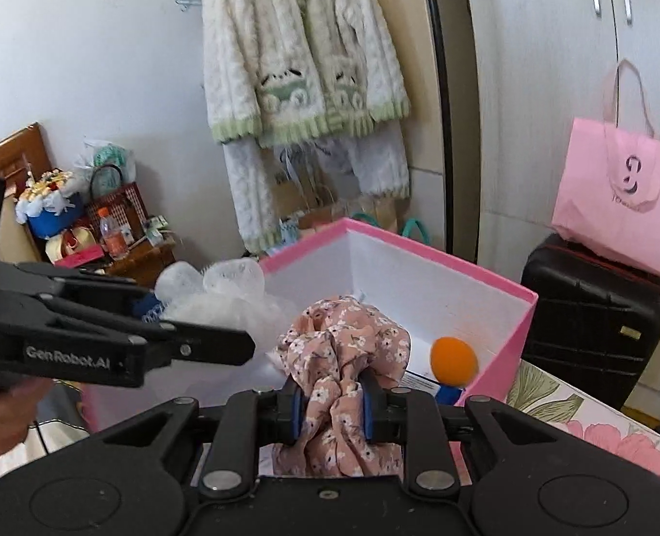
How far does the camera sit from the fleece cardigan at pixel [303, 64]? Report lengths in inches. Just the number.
31.5
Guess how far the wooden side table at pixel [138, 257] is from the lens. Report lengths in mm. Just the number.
1007
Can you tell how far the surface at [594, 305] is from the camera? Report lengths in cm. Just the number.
57.5
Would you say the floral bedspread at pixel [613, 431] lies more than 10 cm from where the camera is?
Yes.
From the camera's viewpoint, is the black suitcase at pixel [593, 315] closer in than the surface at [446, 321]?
No.
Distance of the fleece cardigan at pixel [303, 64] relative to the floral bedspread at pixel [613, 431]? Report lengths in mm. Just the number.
924
